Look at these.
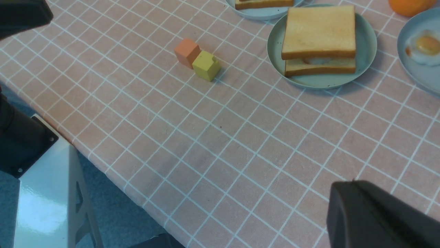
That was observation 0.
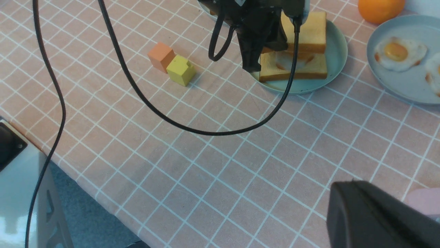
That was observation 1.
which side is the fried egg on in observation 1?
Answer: right
